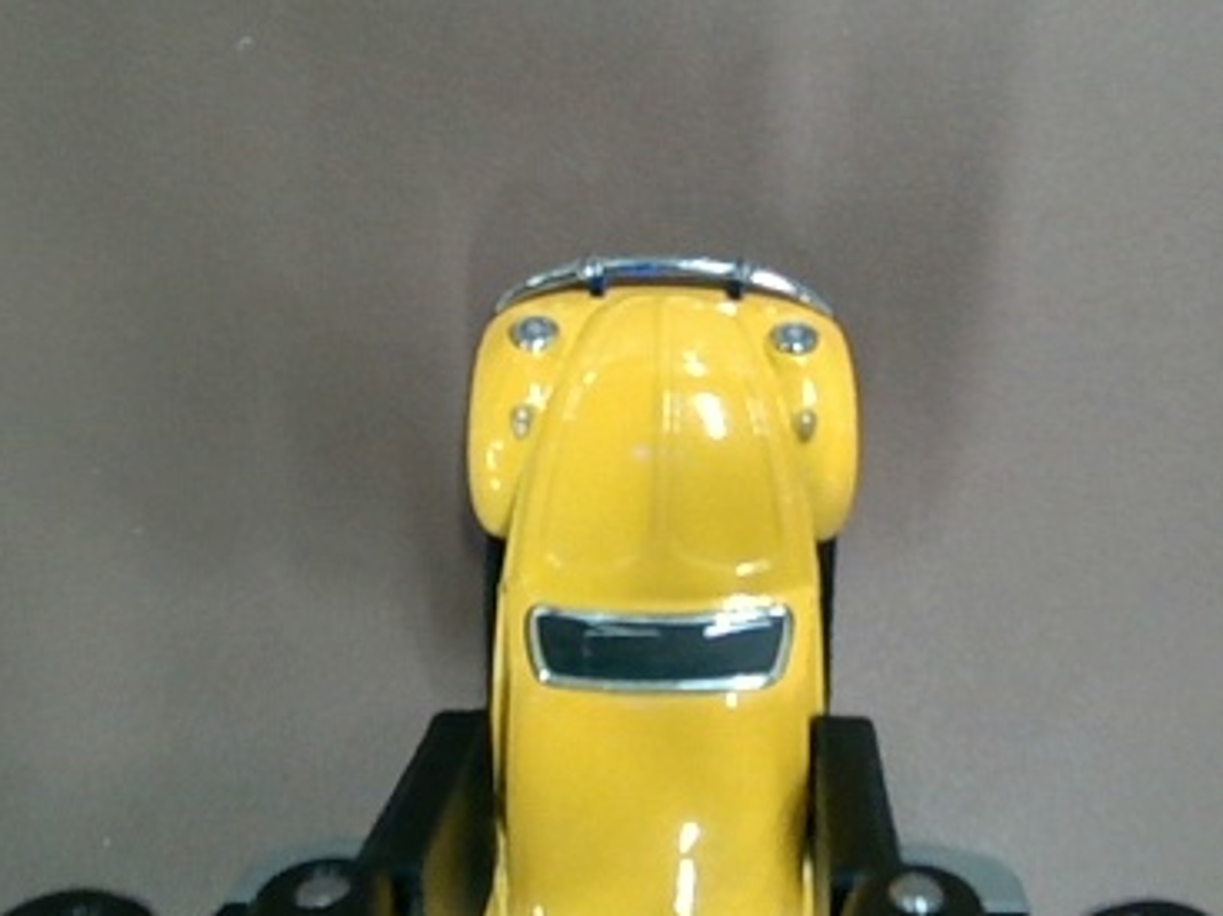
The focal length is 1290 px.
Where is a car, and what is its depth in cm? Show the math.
Pixel: (664, 431)
Endpoints: (491, 676), (824, 676)
Span in the image = 824 - 491 = 333 px
True span ≈ 3.8 cm
Distance from the camera = focal length * true span / span in the image = 1290 * 3.8 / 333 = 14.7 cm
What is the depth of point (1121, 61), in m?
0.17
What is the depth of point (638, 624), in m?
0.14
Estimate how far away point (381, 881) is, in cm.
11.8
